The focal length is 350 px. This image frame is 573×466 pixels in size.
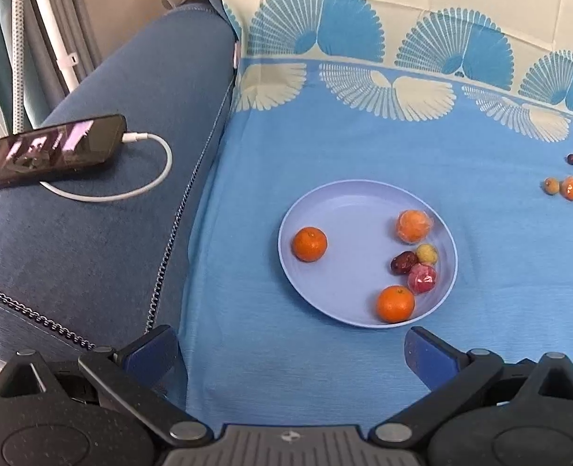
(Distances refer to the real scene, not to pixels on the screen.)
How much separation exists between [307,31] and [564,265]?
0.593 m

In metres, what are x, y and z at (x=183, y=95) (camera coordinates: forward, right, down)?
(0.412, -0.133, -0.178)

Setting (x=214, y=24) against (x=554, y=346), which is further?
(x=214, y=24)

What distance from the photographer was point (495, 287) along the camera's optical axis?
0.353 meters

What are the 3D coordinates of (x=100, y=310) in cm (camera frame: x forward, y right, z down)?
(23.2, -14.1, 5.7)

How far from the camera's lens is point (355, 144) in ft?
1.715

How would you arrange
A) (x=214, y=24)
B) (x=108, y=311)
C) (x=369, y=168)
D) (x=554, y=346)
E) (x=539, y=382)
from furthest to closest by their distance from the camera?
(x=214, y=24), (x=369, y=168), (x=554, y=346), (x=108, y=311), (x=539, y=382)

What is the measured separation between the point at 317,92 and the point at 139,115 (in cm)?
38.0

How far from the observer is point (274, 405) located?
0.934 ft

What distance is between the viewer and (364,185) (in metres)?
0.431

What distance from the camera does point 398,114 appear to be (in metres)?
0.576

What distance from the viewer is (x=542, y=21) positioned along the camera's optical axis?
0.496m

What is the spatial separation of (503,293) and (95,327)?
0.414m

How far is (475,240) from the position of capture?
399 mm

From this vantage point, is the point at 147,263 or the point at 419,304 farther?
the point at 419,304

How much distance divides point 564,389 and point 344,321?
25.2 cm

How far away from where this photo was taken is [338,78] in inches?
24.86
